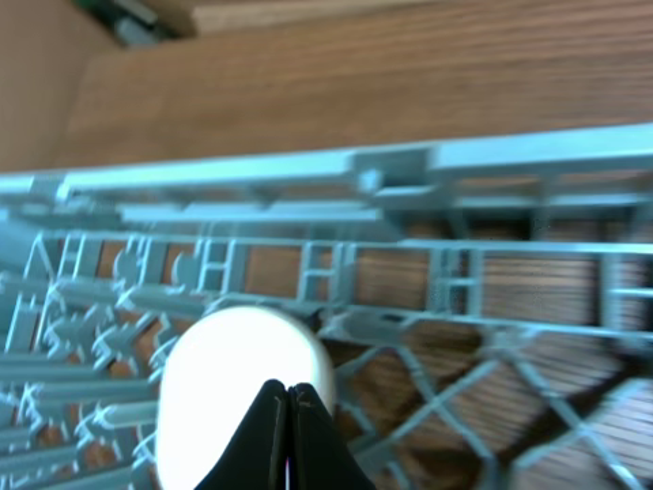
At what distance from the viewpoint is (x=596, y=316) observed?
0.207 metres

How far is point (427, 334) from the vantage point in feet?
0.763

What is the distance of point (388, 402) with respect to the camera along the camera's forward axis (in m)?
0.231

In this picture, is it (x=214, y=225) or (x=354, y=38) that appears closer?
(x=214, y=225)

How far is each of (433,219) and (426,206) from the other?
0.053 meters

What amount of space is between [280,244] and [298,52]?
0.150 m

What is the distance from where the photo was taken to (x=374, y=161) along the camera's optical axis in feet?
0.534

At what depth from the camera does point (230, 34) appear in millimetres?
351

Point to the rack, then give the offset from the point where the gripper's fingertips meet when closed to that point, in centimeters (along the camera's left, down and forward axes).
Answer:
(506, 259), offset (-9.8, -2.7, 13.2)

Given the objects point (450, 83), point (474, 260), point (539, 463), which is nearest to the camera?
point (539, 463)

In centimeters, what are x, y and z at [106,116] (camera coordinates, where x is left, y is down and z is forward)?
(20.1, -11.8, 38.7)

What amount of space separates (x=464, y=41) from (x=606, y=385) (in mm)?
202

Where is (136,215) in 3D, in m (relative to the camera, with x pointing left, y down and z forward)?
(0.113, -0.017, 0.254)

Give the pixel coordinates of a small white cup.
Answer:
(221, 374)

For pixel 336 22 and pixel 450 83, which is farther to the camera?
pixel 336 22

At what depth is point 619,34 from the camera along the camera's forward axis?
0.244 metres

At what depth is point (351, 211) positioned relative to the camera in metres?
0.203

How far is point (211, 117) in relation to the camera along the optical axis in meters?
0.335

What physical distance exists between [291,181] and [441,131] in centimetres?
12.7
